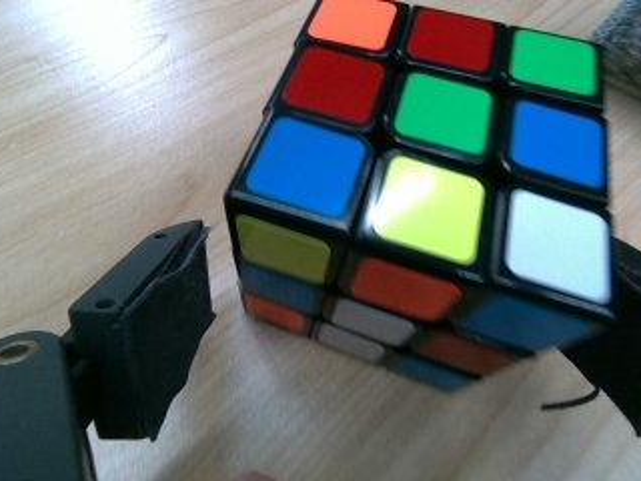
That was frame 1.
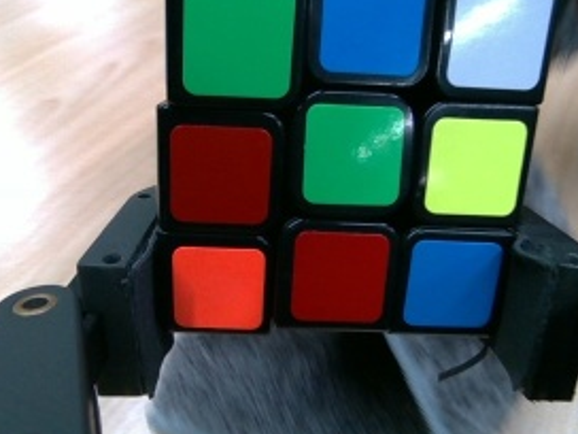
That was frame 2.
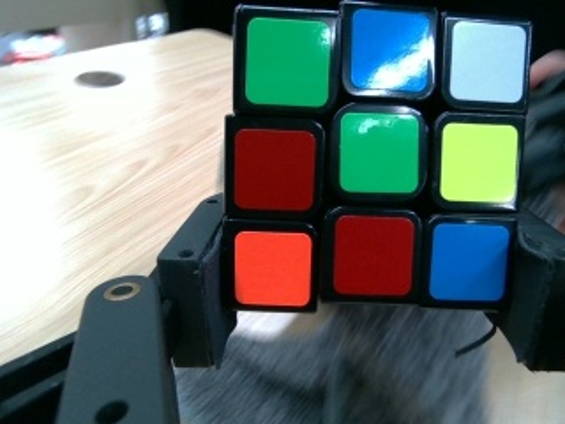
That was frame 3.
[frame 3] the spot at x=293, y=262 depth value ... 83 mm
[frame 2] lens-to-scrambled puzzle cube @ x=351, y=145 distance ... 78 mm
